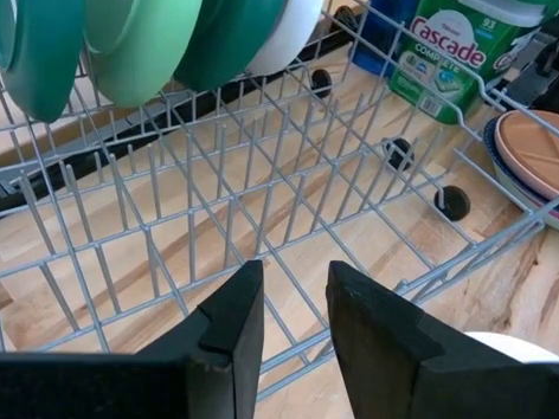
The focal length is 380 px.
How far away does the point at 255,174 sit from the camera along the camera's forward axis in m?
0.48

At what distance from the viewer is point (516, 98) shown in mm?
684

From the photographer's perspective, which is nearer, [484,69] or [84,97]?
[84,97]

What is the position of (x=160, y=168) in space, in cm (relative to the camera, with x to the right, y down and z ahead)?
(-14.3, -4.9, 44.7)

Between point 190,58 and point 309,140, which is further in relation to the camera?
point 309,140

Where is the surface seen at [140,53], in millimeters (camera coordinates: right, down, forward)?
(-137, -153, 366)

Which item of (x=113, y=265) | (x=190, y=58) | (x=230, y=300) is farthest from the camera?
(x=190, y=58)

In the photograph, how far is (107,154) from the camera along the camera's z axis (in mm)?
416

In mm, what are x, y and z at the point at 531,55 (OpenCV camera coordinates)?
(494, -305, 793)

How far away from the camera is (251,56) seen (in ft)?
1.37

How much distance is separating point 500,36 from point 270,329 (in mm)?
479

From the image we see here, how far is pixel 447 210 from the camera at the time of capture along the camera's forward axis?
479 millimetres

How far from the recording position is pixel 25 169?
1.291 ft

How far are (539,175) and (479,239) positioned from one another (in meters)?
0.10

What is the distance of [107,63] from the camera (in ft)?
1.28

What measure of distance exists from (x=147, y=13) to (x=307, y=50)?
1.332 feet

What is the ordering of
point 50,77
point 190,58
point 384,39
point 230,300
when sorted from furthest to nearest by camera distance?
point 384,39
point 190,58
point 50,77
point 230,300

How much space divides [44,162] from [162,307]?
0.19 metres

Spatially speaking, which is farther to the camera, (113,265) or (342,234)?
(342,234)

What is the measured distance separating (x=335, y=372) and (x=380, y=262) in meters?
0.14

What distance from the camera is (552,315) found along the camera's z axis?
1.411ft

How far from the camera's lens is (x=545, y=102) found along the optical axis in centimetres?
65.8

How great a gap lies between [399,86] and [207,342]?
673 mm
